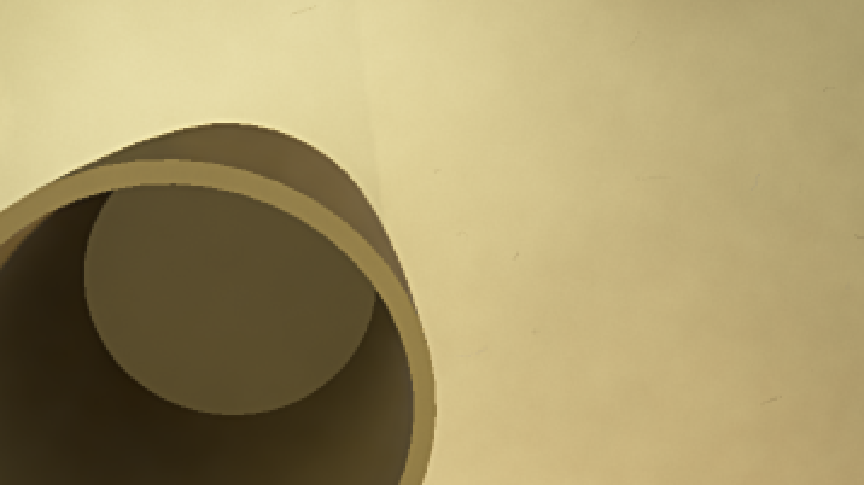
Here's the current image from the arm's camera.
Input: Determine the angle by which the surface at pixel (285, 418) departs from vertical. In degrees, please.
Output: 4
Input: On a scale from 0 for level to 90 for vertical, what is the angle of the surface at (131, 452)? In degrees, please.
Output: 88
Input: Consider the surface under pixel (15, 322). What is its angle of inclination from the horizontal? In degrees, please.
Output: 89
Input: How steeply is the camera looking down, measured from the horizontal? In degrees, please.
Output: 78
